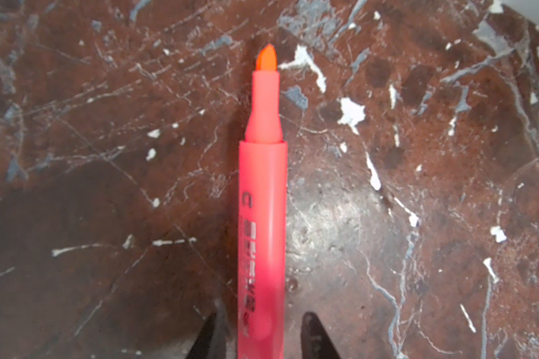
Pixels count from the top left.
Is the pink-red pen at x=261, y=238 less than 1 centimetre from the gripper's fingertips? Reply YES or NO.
NO.
